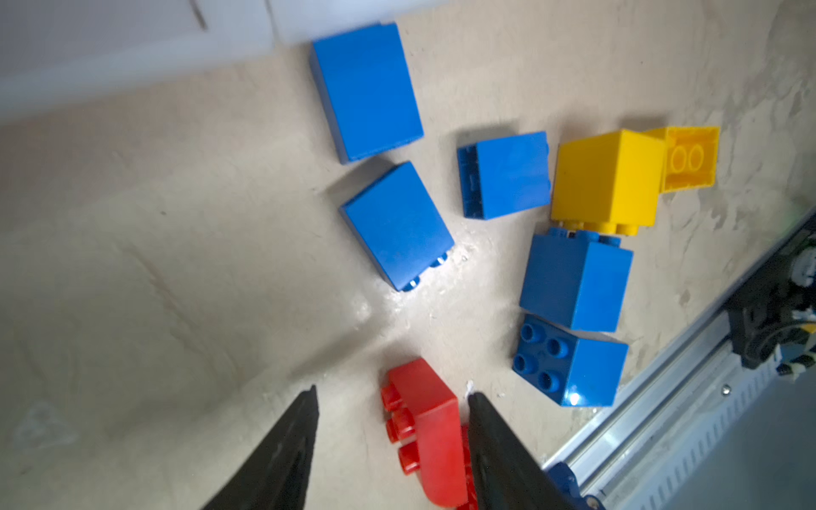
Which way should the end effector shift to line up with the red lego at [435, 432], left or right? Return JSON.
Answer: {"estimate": "right"}
